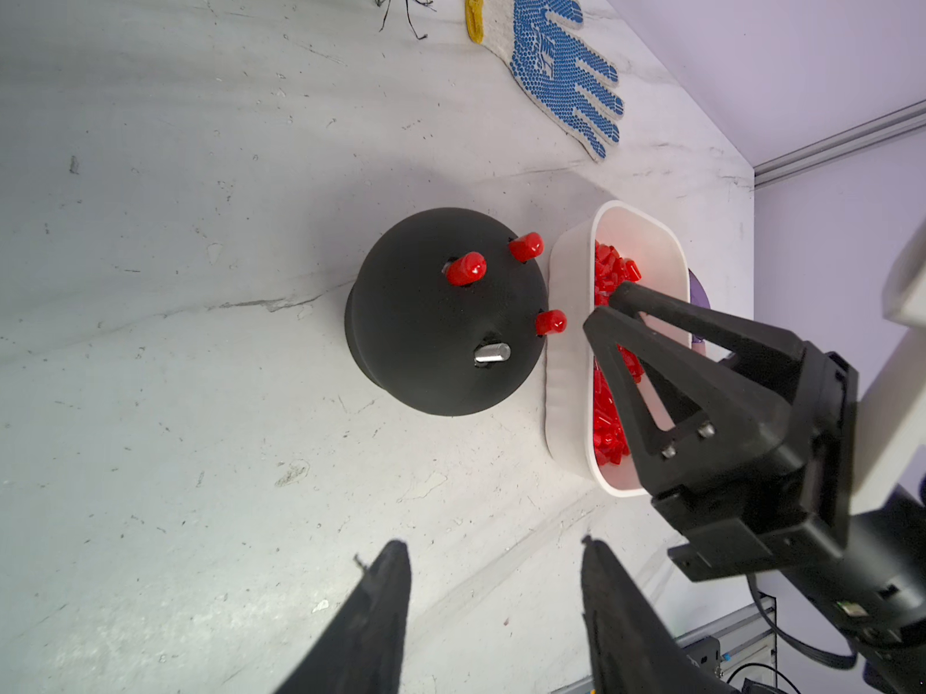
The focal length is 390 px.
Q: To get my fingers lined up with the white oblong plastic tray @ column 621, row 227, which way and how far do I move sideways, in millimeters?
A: Approximately 122 millimeters right.
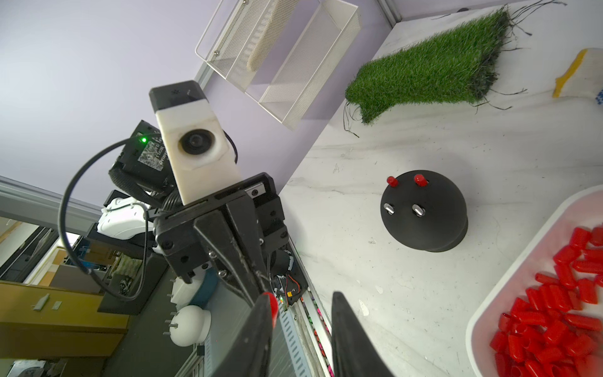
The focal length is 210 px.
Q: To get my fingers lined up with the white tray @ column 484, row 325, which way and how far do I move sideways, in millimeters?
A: Approximately 222 millimeters right.
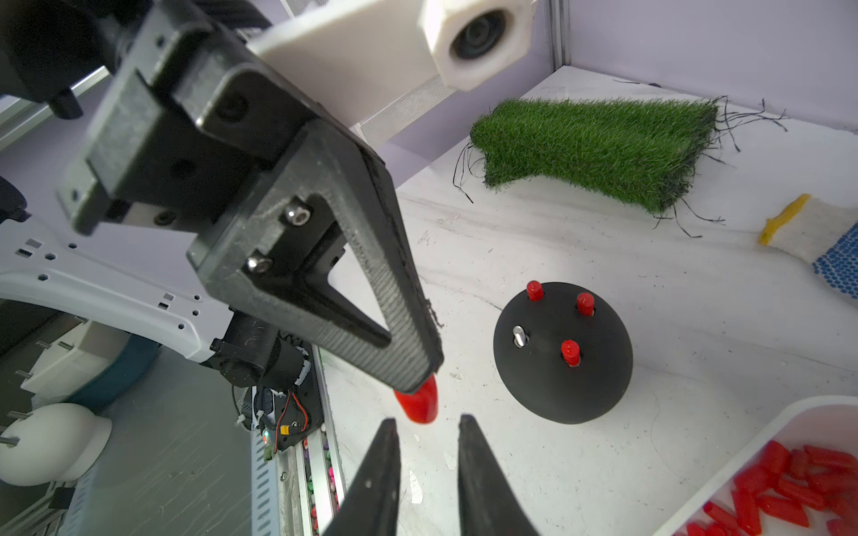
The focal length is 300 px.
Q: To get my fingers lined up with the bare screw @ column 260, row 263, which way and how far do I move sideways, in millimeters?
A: Approximately 54 millimeters left.
